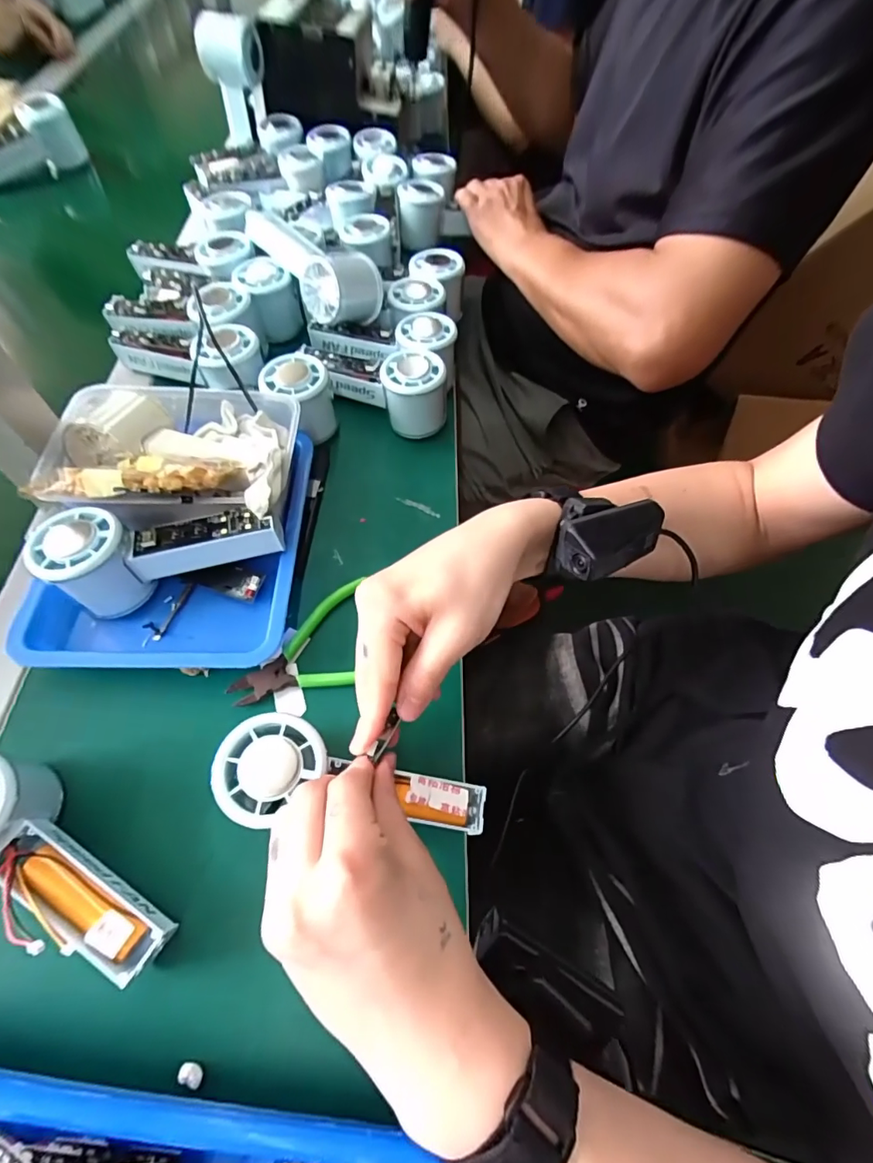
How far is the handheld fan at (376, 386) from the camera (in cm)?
45.7
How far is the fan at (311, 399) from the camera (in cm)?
42.8
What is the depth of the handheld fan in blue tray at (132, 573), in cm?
33.3
